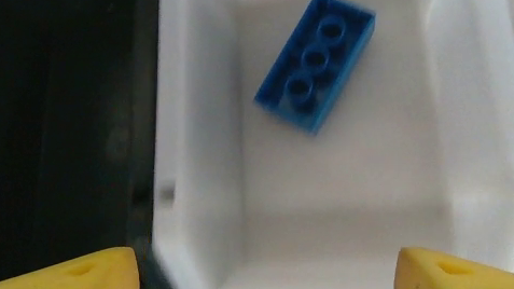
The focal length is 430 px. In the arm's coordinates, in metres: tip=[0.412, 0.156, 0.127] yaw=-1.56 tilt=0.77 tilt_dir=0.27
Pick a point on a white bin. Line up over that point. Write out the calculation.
White bin: at (281, 223)
Where the gripper would land: (324, 250)
Gap right in the picture ≈ -0.021 m
Gap up in the picture ≈ 0.013 m
Picture right, in the arm's axes = (cos(yaw), sin(yaw)) = (cos(-1.56), sin(-1.56)) = (0.011, -1.000)
Picture up, in the arm's axes = (-sin(yaw), cos(yaw)) = (1.000, 0.011)
Move = gap right * picture right + gap up * picture up = -0.021 * (0.011, -1.000) + 0.013 * (1.000, 0.011) = (0.013, 0.021) m
Target = tip + move = (0.412, 0.156) + (0.013, 0.021) = (0.425, 0.177) m
Distance to move = sqrt(0.013^2 + 0.021^2) = 0.025 m
Lined up before the move (within 0.02 m)? 0.025 >= 0.02, so no
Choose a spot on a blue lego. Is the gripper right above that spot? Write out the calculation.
Blue lego: at (301, 88)
Where the gripper would land: (324, 250)
Gap right in the picture ≈ -0.006 m
Gap up in the picture ≈ 0.075 m
Picture right, in the arm's axes = (cos(yaw), sin(yaw)) = (cos(-1.56), sin(-1.56)) = (0.011, -1.000)
Picture up, in the arm's axes = (-sin(yaw), cos(yaw)) = (1.000, 0.011)
Move = gap right * picture right + gap up * picture up = -0.006 * (0.011, -1.000) + 0.075 * (1.000, 0.011) = (0.075, 0.007) m
Target = tip + move = (0.412, 0.156) + (0.075, 0.007) = (0.487, 0.163) m
Distance to move = sqrt(0.075^2 + 0.007^2) = 0.075 m
Lined up (within 0.02 m)? 0.075 >= 0.02, so no
